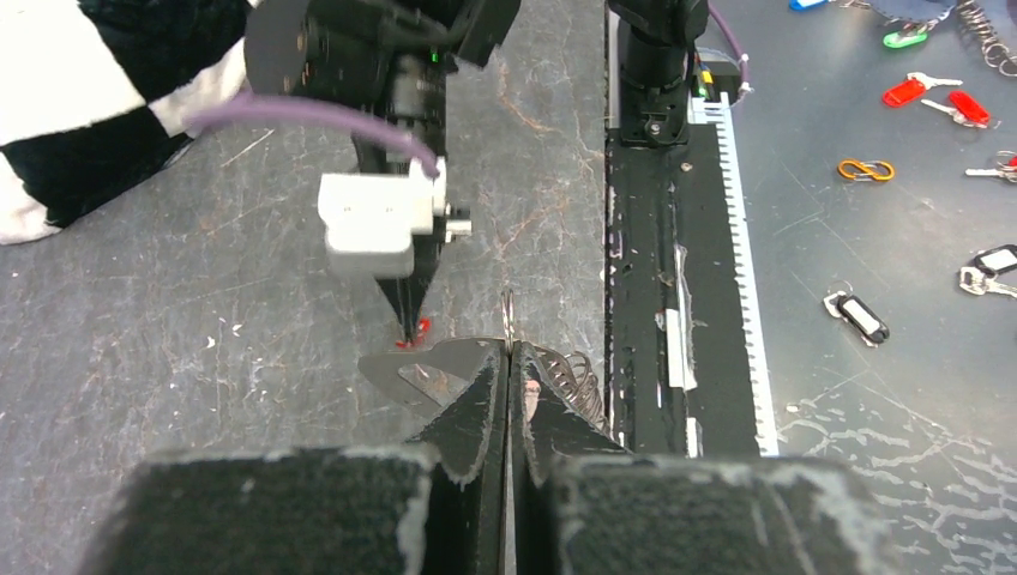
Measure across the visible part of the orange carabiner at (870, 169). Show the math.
Real span ≈ 5.5 cm
Opposite edges: (837, 168), (895, 171)
Apparent span = sqrt((895 - 837)^2 + (171 - 168)^2) = 58 px
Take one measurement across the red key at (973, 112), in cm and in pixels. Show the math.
Real span ≈ 4.8 cm
Opposite edges: (951, 92), (987, 124)
Apparent span = sqrt((987 - 951)^2 + (124 - 92)^2) = 48 px
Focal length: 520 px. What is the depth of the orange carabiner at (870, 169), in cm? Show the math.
Depth = focal length * real span / apparent span = 520 * 5.5 / 58 = 49.3 cm
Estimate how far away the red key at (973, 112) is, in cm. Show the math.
Depth = focal length * real span / apparent span = 520 * 4.8 / 48 = 52.0 cm
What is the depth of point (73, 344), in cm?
46.8
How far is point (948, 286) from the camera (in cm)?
44.5
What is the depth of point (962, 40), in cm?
58.0
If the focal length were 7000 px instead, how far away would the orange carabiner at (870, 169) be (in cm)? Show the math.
Depth = focal length * real span / apparent span = 7000 * 5.5 / 58 = 663.8 cm
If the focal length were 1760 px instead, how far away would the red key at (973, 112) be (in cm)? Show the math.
Depth = focal length * real span / apparent span = 1760 * 4.8 / 48 = 176.0 cm
